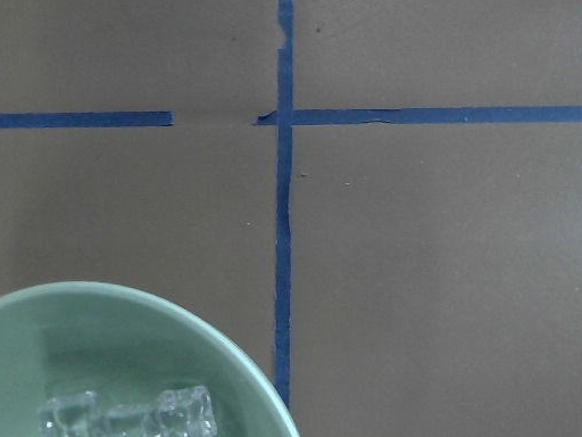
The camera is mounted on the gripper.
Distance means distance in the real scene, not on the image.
[INFO] Distance (pixel <516, 139>, pixel <537, 400>): 15.9 cm.
[INFO] pixel <516, 139> z distance from camera: 33.7 cm.
[INFO] depth to pixel <495, 64>: 34.2 cm.
[INFO] pixel <438, 120> distance from lens: 33.8 cm.
[INFO] real distance pixel <96, 265> to pixel <438, 120>: 23.6 cm.
[INFO] pixel <96, 265> depth value: 32.8 cm.
[INFO] depth reading for pixel <64, 255>: 32.9 cm.
[INFO] measured depth of pixel <537, 400>: 31.9 cm.
